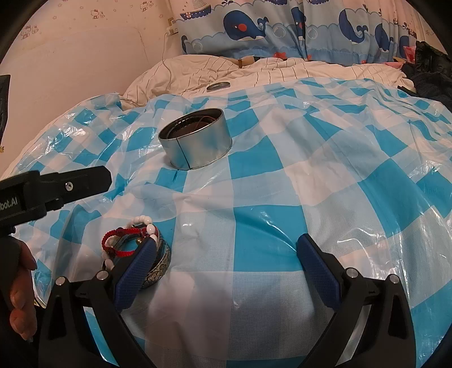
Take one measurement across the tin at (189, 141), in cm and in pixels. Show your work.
True size ≈ 9.1 cm
Edges: (164, 150), (228, 129)
Size in the image = √((228 − 164)² + (150 − 129)²) = 67 px
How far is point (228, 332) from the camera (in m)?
0.07
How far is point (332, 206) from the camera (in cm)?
11.5
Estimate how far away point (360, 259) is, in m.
0.08
